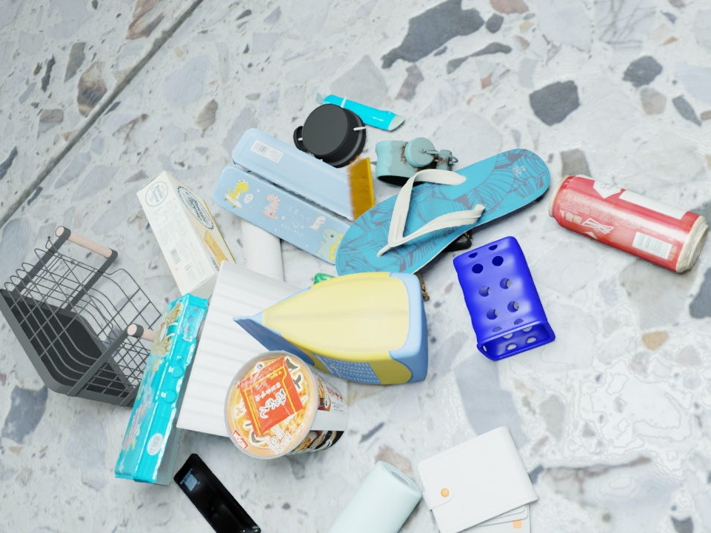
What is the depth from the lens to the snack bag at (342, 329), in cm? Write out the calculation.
Edge pixels: (235, 321), (426, 321)
Physical size across the line of sight ≈ 22.4 cm
Size in the image = 426 − 235 = 191 px
Focal length ≈ 680 px
Distance = focal length × physical size ÷ size in the image = 680 × 22.4 ÷ 191 = 79.7 cm
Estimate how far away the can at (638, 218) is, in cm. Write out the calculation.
Edge pixels: (552, 193), (701, 250)
Physical size across the line of sight ≈ 18.3 cm
Size in the image = √((701 − 552)² + (250 − 193)²) = 160 px
Distance = focal length × physical size ÷ size in the image = 680 × 18.3 ÷ 160 = 77.8 cm
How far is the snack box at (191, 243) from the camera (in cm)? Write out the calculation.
Edge pixels: (152, 179), (211, 295)
Physical size across the line of sight ≈ 18.7 cm
Size in the image = √((211 − 152)² + (295 − 179)²) = 130 px
Distance = focal length × physical size ÷ size in the image = 680 × 18.7 ÷ 130 = 97.8 cm
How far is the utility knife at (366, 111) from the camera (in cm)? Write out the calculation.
Edge pixels: (317, 99), (401, 125)
Physical size across the line of sight ≈ 13.1 cm
Size in the image = √((401 − 317)² + (125 − 99)²) = 88 px
Distance = focal length × physical size ÷ size in the image = 680 × 13.1 ÷ 88 = 101.2 cm
